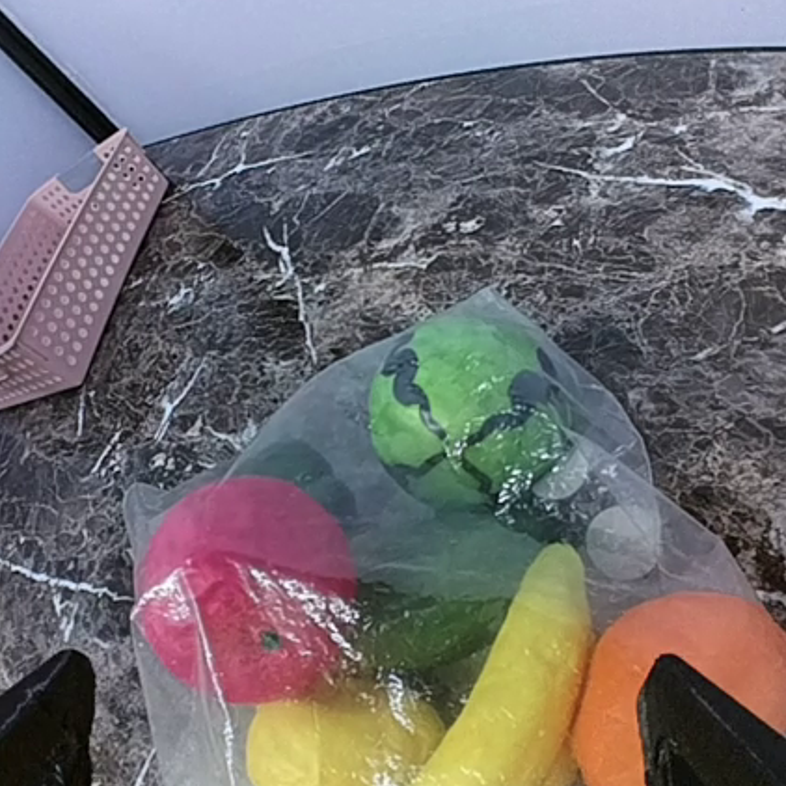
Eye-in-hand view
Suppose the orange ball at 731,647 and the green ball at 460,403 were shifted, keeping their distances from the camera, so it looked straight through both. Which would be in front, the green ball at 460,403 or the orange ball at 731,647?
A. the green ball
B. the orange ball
B. the orange ball
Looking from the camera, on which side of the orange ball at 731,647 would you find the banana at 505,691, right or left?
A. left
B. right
A. left
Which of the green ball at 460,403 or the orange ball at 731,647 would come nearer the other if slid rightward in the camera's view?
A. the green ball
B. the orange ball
A. the green ball
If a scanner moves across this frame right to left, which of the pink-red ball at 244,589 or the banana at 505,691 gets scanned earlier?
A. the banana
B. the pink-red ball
A. the banana
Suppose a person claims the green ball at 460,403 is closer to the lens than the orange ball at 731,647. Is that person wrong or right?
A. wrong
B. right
A. wrong
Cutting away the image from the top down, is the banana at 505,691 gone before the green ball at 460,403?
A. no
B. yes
A. no
